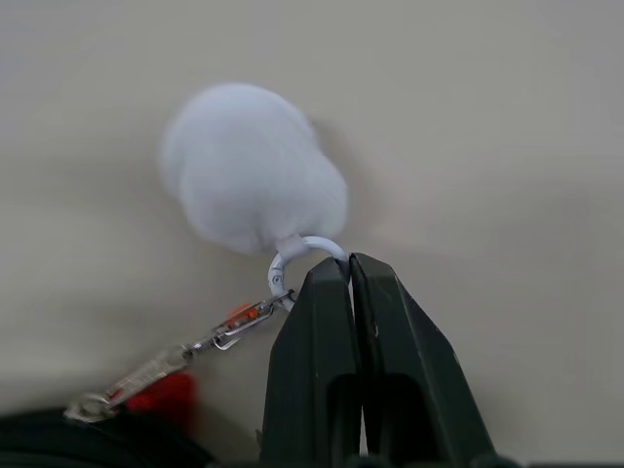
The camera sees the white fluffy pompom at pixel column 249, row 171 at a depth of 10 centimeters.
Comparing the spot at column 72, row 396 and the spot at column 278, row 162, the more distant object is the spot at column 72, row 396.
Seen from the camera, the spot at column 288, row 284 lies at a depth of 10 centimeters.
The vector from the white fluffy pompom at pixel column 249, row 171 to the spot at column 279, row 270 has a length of 3 centimeters.
